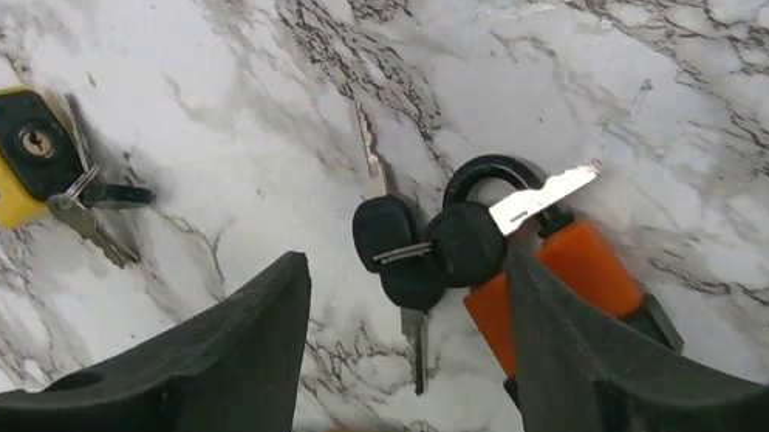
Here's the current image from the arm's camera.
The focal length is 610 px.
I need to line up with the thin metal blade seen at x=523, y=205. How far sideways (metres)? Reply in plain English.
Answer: The side-to-side move that centers the gripper on the thin metal blade seen at x=523, y=205 is 0.031 m to the right.
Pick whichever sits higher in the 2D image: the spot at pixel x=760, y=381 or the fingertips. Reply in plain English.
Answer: In the 2D image, the fingertips appear higher than the spot at pixel x=760, y=381.
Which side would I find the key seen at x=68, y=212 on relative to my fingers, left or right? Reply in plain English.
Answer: To bring the tool in line with the key seen at x=68, y=212, nudge it left.
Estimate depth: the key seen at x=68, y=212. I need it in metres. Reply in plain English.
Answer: The key seen at x=68, y=212 has a depth from the camera of 0.225 m.
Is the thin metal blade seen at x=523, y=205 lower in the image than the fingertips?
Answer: No.
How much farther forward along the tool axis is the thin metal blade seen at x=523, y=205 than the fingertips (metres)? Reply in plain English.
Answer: Along the gripper's pointing direction, the thin metal blade seen at x=523, y=205 lies ahead of the fingertips by 0.022 m.
